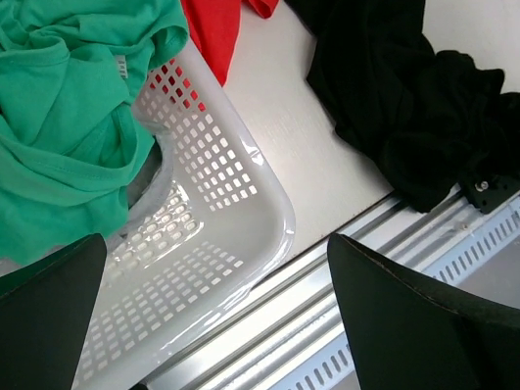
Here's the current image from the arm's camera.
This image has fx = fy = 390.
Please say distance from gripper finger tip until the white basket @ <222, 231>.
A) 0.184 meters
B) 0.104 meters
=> A) 0.184 meters
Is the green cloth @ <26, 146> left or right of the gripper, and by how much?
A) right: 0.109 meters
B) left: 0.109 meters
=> B) left: 0.109 meters
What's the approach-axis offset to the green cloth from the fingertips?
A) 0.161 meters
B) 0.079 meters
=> B) 0.079 meters
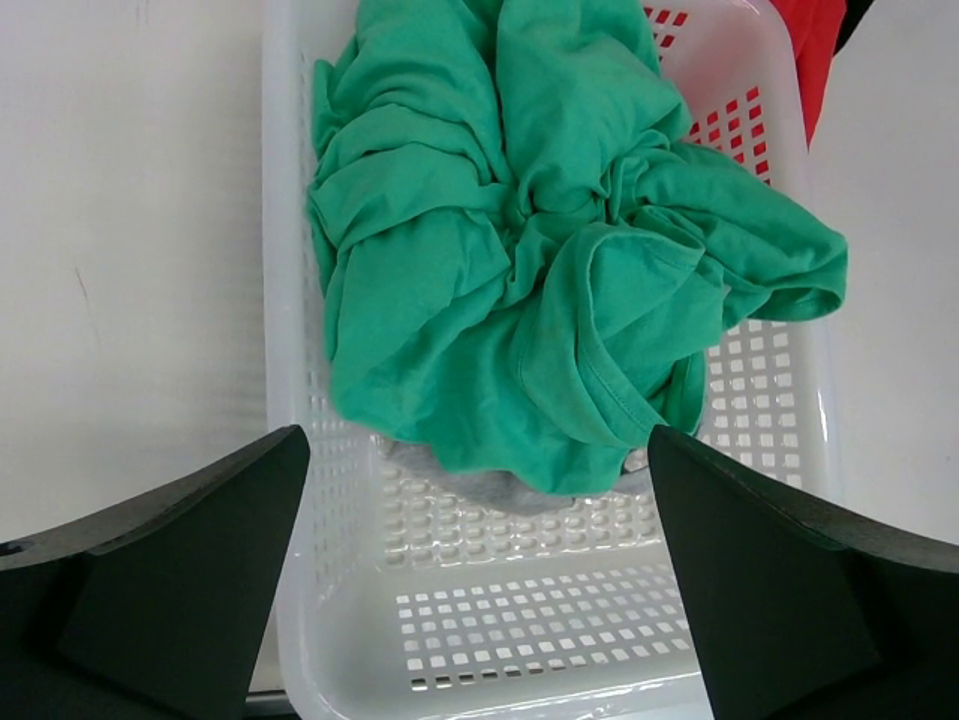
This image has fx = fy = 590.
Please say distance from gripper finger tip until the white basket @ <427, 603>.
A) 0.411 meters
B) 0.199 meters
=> B) 0.199 meters
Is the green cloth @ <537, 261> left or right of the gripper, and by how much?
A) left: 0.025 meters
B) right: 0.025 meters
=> B) right: 0.025 meters
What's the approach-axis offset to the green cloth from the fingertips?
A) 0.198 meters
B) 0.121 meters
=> B) 0.121 meters
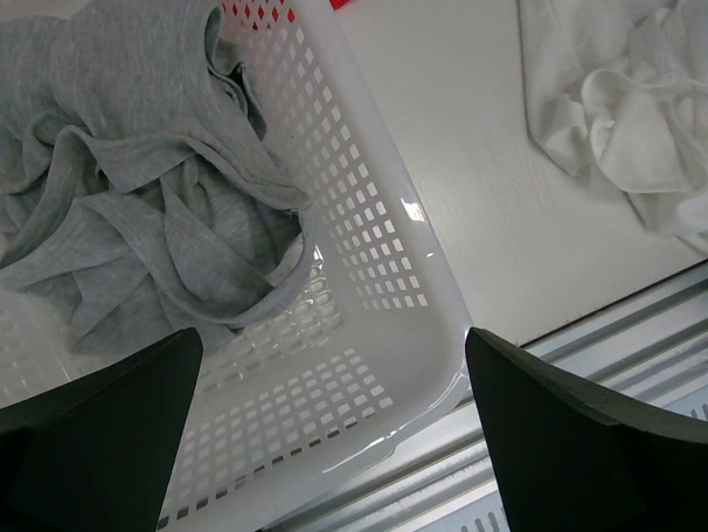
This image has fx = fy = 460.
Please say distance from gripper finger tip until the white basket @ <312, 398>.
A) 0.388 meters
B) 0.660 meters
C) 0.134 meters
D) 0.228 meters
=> C) 0.134 meters
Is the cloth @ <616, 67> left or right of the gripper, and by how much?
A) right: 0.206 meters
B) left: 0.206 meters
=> A) right: 0.206 meters
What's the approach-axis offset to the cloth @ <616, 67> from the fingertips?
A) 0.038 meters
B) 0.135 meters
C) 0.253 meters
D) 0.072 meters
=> C) 0.253 meters
